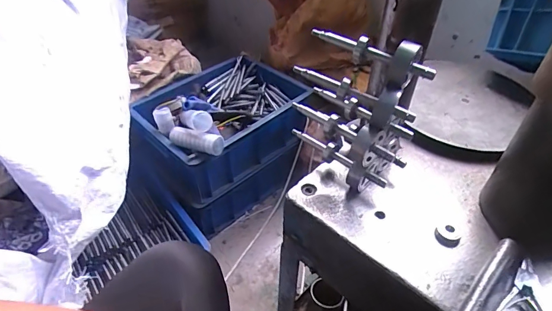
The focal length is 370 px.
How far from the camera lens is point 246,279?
91.7 cm

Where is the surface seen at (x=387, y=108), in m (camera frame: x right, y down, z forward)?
(0.133, -0.056, 0.443)

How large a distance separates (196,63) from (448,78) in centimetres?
68.2

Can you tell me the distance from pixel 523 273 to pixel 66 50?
906 mm

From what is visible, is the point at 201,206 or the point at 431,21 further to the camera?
the point at 201,206

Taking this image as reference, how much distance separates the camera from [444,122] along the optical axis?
613 millimetres

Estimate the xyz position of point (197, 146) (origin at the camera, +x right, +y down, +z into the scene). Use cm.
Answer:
(-17.2, -2.0, 80.9)

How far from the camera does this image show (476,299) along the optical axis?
1.287 ft

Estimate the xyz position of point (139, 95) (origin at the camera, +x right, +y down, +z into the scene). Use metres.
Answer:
(-0.358, -0.158, 0.973)

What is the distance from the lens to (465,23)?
1014 millimetres

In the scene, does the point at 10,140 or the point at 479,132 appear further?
the point at 10,140

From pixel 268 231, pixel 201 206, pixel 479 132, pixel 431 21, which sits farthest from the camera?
pixel 268 231

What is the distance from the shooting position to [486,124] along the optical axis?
0.609 m

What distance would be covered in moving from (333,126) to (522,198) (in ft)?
0.776

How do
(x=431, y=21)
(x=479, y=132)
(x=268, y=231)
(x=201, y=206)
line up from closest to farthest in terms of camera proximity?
(x=431, y=21)
(x=479, y=132)
(x=201, y=206)
(x=268, y=231)

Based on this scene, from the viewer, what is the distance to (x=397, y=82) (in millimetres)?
442

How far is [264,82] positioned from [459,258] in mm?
755

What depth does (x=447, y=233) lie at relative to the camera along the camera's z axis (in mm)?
467

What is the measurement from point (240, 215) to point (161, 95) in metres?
0.395

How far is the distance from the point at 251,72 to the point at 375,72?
2.207 feet

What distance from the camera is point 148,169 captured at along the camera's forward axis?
100.2cm

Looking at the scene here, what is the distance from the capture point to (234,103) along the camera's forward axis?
41.52 inches

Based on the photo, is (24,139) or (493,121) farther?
(24,139)
